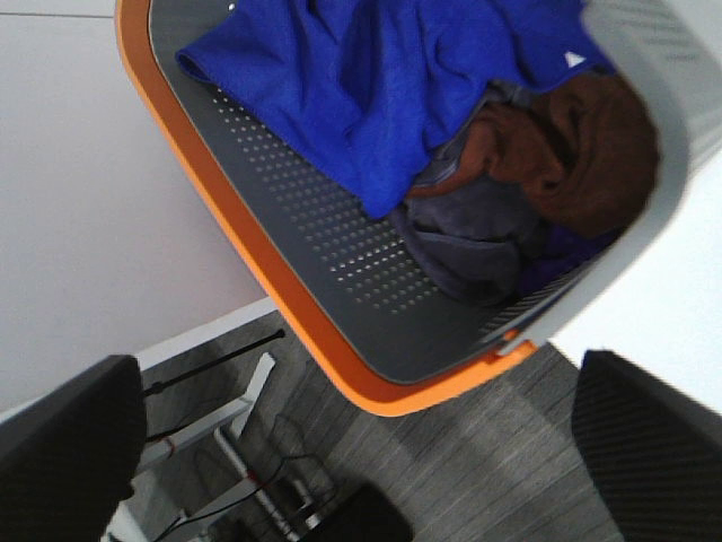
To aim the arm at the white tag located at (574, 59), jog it 0.15m to the right and 0.06m up.
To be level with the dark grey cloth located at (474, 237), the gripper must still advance 0.29m.
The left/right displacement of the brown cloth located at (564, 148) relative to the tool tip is 0.15m to the right.
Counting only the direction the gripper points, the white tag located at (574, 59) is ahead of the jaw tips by 0.29m.
